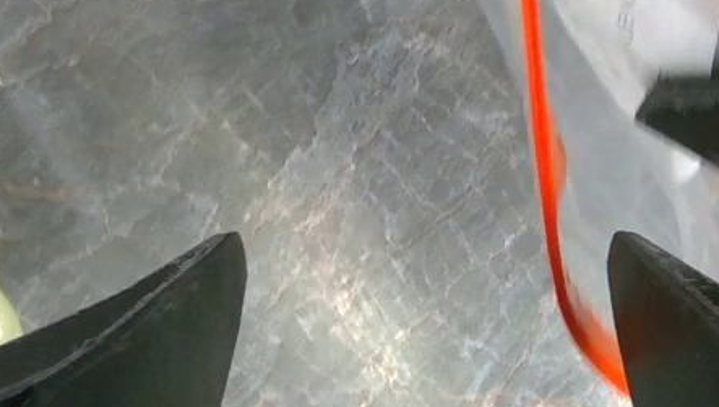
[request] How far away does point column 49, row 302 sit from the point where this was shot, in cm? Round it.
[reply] Approx. 26 cm
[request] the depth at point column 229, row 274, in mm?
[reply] Approx. 140 mm
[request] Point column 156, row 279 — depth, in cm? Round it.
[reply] Approx. 12 cm
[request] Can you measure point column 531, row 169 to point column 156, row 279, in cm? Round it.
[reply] Approx. 25 cm
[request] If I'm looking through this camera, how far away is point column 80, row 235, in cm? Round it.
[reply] Approx. 26 cm
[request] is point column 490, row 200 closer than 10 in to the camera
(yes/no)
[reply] No
